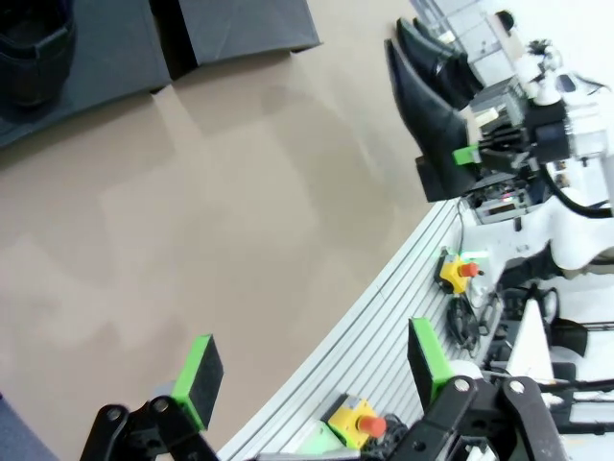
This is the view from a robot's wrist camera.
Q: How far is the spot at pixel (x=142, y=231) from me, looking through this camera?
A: roughly 324 mm
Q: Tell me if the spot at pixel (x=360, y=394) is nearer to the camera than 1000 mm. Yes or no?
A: yes
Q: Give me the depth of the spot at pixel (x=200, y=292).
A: roughly 353 mm
